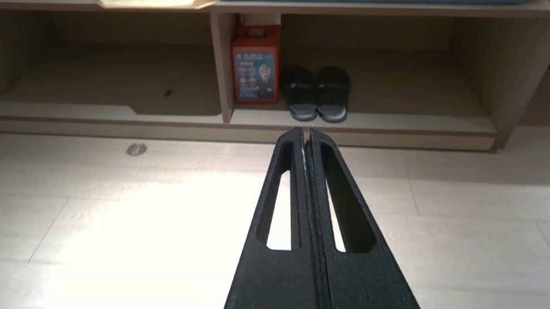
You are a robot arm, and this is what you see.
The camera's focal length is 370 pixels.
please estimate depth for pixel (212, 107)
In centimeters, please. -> 116 cm
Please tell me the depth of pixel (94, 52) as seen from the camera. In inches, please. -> 56 in
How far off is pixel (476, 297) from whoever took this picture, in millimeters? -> 776 mm
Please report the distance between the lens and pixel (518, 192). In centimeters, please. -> 99 cm
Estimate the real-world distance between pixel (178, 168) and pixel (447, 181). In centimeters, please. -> 76 cm
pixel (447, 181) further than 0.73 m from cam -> Yes
